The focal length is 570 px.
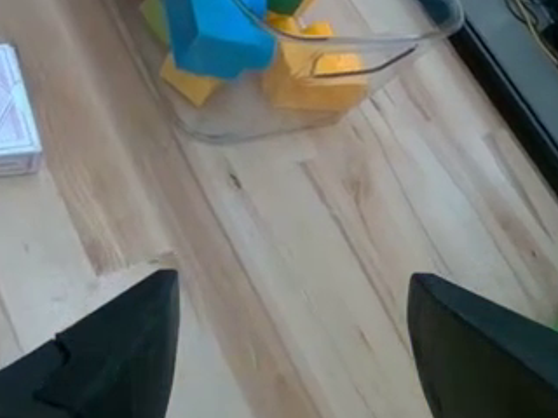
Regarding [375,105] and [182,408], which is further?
[375,105]

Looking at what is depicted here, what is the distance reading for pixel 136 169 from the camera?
312mm

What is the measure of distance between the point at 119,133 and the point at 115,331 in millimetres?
256

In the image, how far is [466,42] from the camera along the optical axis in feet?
1.749

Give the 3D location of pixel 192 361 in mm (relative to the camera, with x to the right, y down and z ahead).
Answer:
(-43, 75, 278)

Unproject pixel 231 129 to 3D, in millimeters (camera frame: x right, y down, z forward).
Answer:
(-31, -50, 358)

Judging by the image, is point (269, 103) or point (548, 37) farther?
point (548, 37)

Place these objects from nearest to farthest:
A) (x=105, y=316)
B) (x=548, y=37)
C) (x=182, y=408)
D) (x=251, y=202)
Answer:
(x=105, y=316), (x=182, y=408), (x=251, y=202), (x=548, y=37)

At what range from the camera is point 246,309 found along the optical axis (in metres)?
0.306

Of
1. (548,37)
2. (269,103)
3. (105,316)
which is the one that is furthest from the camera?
(548,37)

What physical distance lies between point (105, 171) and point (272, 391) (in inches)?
5.71

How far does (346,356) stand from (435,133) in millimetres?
219

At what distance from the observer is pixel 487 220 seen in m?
0.445

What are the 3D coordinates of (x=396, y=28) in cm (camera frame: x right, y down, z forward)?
(10.4, -16.1, 50.9)

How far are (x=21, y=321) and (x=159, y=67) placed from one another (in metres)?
0.179

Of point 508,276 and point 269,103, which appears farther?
point 508,276

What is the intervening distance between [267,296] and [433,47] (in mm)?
321

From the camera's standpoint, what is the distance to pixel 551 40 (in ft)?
9.220

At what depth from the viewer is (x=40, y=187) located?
27.9 cm

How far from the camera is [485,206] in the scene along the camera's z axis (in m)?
0.453

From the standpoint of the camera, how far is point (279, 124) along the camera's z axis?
0.383 m

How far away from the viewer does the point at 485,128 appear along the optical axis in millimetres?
505

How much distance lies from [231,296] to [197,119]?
114 mm
